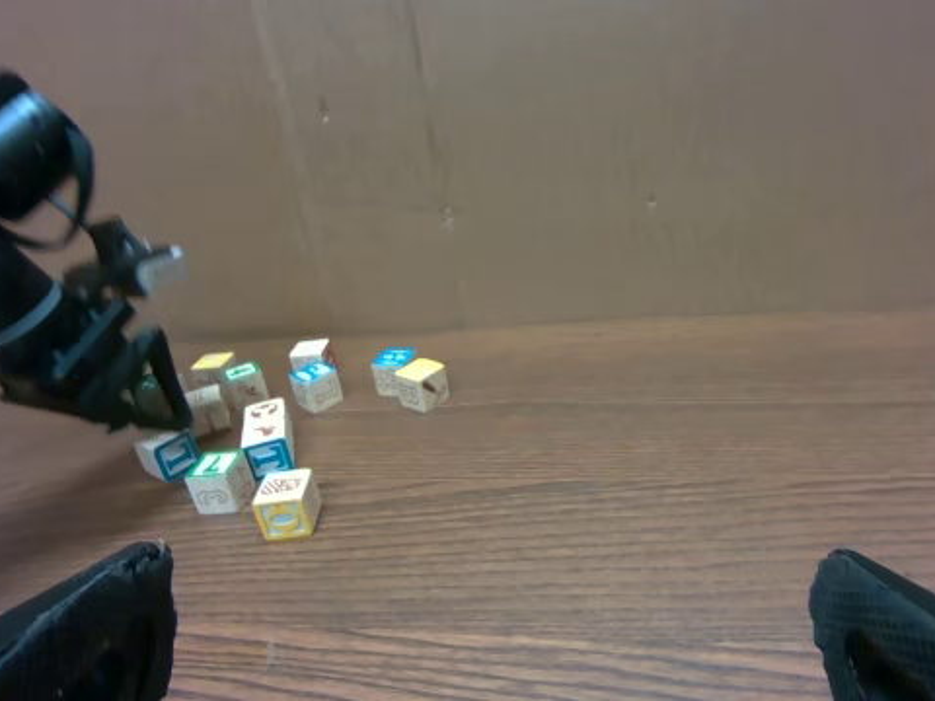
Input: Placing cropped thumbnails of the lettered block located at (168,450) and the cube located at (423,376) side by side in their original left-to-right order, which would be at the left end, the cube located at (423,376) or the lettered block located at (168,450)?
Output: The lettered block.
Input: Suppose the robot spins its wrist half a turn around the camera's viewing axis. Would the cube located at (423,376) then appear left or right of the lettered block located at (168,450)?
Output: Left.
